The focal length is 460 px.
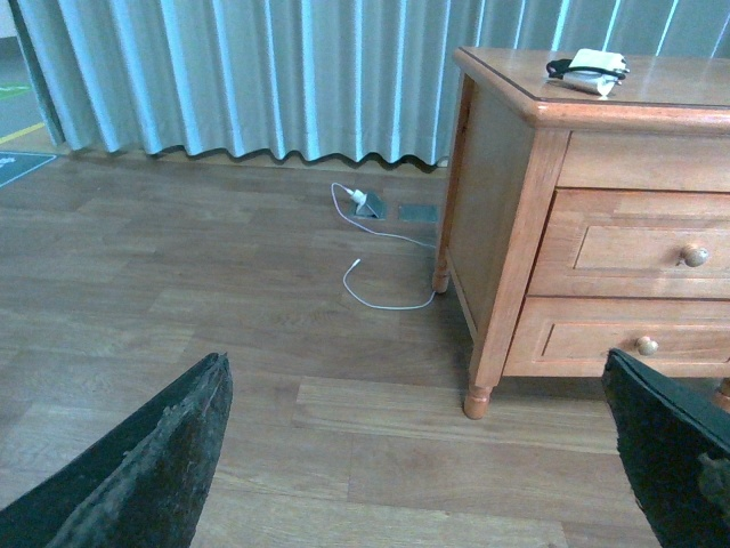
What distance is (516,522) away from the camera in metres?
0.611

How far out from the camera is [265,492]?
636mm

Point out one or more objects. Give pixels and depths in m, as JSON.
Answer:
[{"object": "wood floor", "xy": [229, 287], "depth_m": 1.041}]

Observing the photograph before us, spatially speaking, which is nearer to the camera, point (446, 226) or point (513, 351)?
point (513, 351)

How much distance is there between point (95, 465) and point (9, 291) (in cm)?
120.1

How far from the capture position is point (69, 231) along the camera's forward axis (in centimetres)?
122.6

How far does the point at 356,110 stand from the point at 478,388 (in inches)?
44.34

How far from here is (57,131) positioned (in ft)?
5.403

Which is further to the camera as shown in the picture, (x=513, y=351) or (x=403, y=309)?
(x=403, y=309)

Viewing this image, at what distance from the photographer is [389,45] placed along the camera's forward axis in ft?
4.666

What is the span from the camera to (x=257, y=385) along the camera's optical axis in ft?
2.644

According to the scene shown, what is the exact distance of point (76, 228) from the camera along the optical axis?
123.9cm

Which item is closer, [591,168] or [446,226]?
[591,168]

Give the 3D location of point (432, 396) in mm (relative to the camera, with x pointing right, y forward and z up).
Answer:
(119, 791, -202)

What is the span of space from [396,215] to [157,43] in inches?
37.41

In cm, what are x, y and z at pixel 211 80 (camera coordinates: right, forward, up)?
(-51.2, 151.4, 66.9)

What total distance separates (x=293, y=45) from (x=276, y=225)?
0.603 metres

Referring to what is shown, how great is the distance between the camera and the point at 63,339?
0.886 metres
